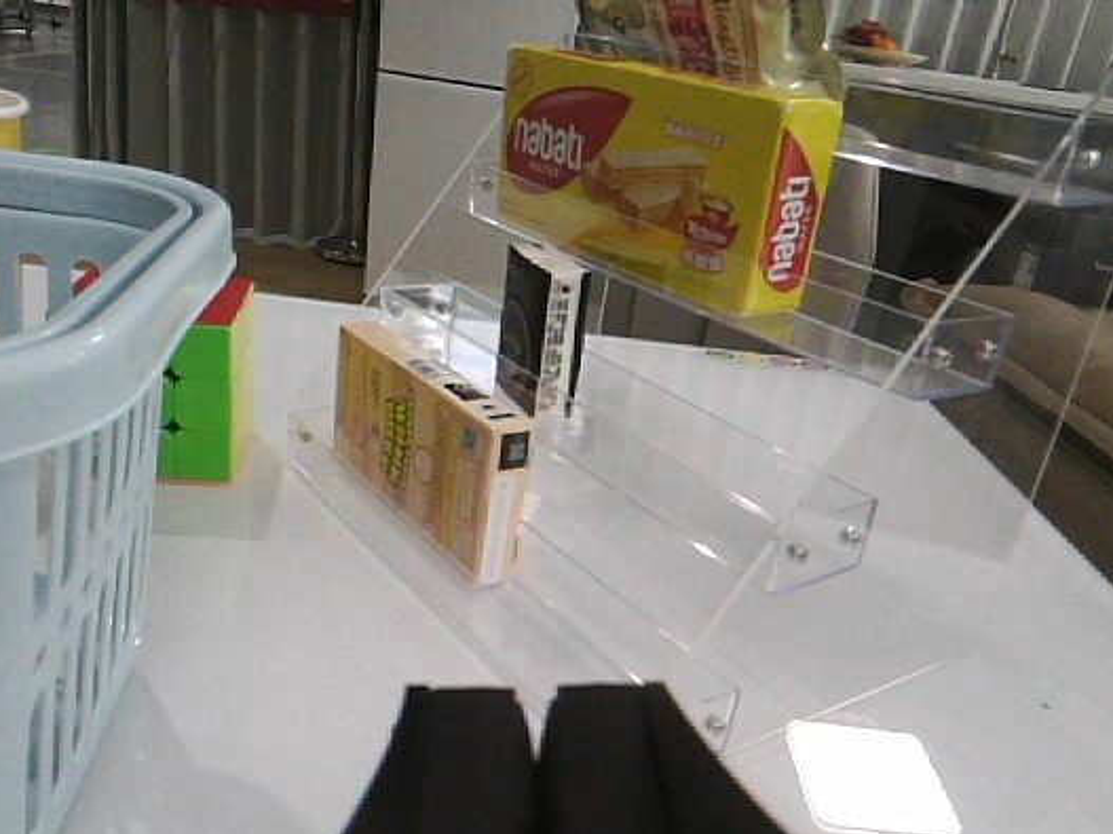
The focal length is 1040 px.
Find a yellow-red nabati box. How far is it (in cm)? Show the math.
Pixel: (681, 178)
Endpoints: (641, 275), (679, 69)
Apparent size = √((679 − 641)² + (275 − 69)²) = 209 px
Real size ≈ 9.2 cm
Distance = focal length × real size / apparent size = 1040 × 9.2 / 209 = 45.8 cm
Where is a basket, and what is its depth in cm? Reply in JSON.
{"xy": [1, 442], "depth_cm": 19.9}
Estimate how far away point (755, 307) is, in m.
0.46
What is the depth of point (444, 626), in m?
0.47
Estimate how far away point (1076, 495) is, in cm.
121.4
